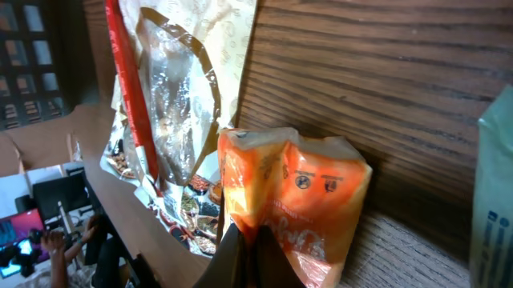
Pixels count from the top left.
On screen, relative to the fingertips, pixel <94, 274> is lower.
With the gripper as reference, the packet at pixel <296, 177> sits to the right.
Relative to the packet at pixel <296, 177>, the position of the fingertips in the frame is lower.
